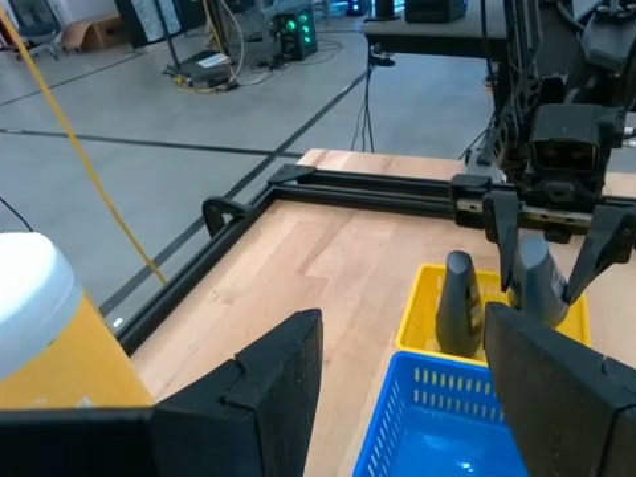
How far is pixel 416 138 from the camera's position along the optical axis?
2.73 meters

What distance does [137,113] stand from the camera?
12.888 feet

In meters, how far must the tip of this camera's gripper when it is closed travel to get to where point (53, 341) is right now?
0.20

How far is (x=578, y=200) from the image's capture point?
0.32 m

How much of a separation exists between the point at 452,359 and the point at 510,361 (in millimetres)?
258

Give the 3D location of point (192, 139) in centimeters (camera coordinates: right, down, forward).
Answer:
(-90.3, -72.0, 324.3)

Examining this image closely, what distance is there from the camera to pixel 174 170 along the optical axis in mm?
2851

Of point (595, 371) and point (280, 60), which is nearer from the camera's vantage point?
point (595, 371)

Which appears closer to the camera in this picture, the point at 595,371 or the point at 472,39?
the point at 595,371

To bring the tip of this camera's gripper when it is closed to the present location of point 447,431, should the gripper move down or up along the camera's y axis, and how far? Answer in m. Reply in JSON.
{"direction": "down", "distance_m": 0.136}

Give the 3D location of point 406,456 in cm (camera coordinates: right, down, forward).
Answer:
(6.9, 17.0, 32.6)

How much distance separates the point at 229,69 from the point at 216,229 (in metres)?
4.10

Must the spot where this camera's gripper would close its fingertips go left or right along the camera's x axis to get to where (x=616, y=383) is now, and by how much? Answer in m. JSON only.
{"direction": "right", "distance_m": 0.024}

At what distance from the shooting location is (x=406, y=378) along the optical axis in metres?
0.34

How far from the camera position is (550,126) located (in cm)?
29.8

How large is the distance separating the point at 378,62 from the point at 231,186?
5.303 feet

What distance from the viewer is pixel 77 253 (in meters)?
2.23

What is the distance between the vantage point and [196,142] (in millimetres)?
3186

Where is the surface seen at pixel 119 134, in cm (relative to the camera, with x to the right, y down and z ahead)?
(-154.5, -81.8, 353.9)

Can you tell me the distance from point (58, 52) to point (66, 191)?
13.430 feet

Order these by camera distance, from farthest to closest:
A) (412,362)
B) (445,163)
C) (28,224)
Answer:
(28,224) > (445,163) > (412,362)

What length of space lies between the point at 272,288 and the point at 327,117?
2.91 metres

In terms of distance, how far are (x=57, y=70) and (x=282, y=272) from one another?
5970 mm

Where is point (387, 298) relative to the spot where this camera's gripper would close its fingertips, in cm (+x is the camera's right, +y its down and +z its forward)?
(5.7, 4.7, 36.5)

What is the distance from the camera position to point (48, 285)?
0.23 meters

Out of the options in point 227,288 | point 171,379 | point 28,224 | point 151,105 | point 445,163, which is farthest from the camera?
point 151,105

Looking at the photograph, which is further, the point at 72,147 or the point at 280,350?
the point at 72,147
